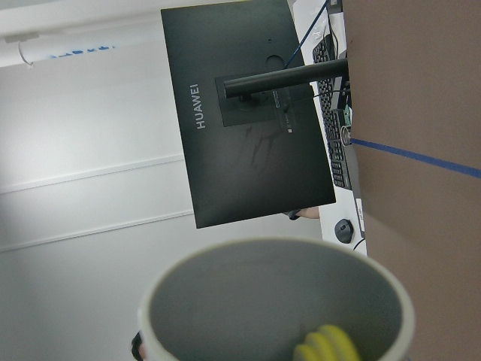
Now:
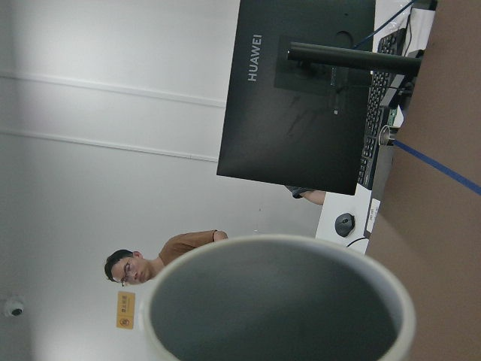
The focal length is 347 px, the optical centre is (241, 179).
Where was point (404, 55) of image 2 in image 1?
[336, 58]
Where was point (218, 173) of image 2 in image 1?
[198, 226]
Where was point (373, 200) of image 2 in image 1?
[357, 199]
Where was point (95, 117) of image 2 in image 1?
[79, 207]
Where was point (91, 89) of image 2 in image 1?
[67, 182]
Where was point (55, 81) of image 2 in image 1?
[31, 186]
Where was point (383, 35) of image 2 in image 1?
[313, 46]
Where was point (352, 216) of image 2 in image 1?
[348, 221]
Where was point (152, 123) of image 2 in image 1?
[135, 194]
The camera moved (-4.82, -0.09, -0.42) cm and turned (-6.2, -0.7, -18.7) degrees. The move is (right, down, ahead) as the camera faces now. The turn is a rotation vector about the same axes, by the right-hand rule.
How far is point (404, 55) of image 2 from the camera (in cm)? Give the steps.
Same point in image 1: (336, 58)
Lens distortion: small
Without the rotation = (336, 58) rotated by (6.2, 0.7, 18.7) degrees = (386, 54)
Shift in x = 386 − 404 = -18 px
Pixels from centre = 386 − 241 = 145 px
Depth = (focal length × move right − pixels from centre × move ahead) / shift = (347 × (-4.82) − 145 × (-0.42)) / (-18) = (-1672.54 − (-60.9)) / (-18) = -1611.64 / (-18) = 89.5 cm
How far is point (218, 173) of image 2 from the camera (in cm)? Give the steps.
Same point in image 1: (198, 226)
Lens distortion: small
Without the rotation = (198, 226) rotated by (6.2, 0.7, 18.7) degrees = (196, 173)
Shift in x = 196 − 218 = -22 px
Pixels from centre = 196 − 241 = -45 px
Depth = (focal length × move right − pixels from centre × move ahead) / shift = (347 × (-4.82) − (-45) × (-0.42)) / (-22) = (-1672.54 − 18.9) / (-22) = -1691.44 / (-22) = 76.9 cm
